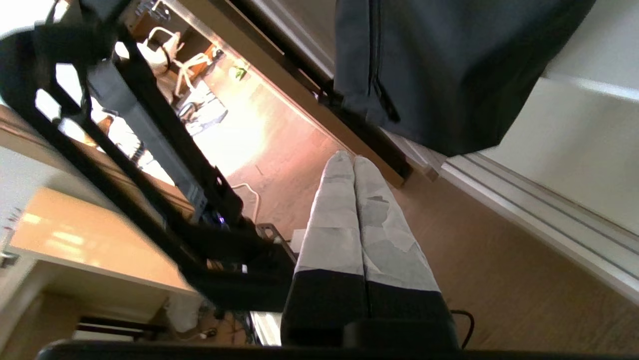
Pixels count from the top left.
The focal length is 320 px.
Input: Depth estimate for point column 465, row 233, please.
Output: Approximately 0.840 m.
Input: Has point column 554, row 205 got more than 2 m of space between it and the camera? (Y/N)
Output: N.
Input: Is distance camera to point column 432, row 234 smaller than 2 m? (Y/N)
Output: Y.
